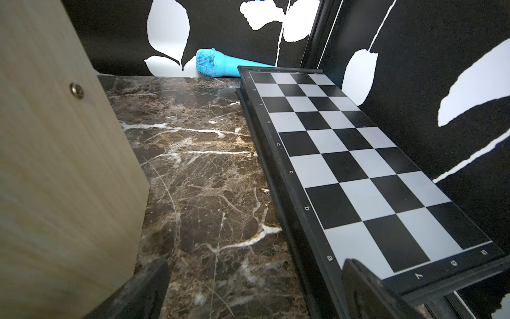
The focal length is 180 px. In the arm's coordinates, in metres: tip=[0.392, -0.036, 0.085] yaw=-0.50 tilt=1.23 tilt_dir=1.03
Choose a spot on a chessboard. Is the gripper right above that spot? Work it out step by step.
Chessboard: at (345, 155)
Going straight down, the gripper lands at: (243, 294)
Gap right in the picture ≈ 0.114 m
Gap up in the picture ≈ 0.126 m
Picture right, in the arm's axes = (cos(yaw), sin(yaw)) = (cos(-0.50), sin(-0.50)) = (0.878, -0.479)
Picture up, in the arm's axes = (-sin(yaw), cos(yaw)) = (0.479, 0.878)
Move = gap right × picture right + gap up × picture up = 0.114 × (0.878, -0.479) + 0.126 × (0.479, 0.878) = (0.160, 0.056) m
Target = tip + move = (0.392, -0.036) + (0.160, 0.056) = (0.552, 0.020) m
Length of the move = √(0.160² + 0.056²) = 0.170 m
Lined up (within 0.02 m)? 0.170 ≥ 0.02, so no
